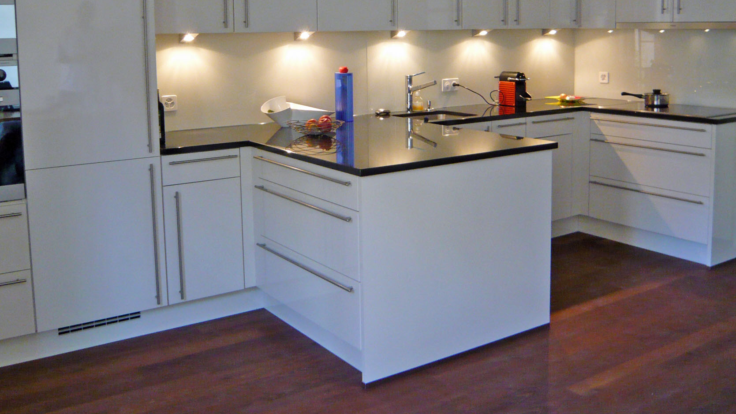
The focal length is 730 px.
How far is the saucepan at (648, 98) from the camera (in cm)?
507.4
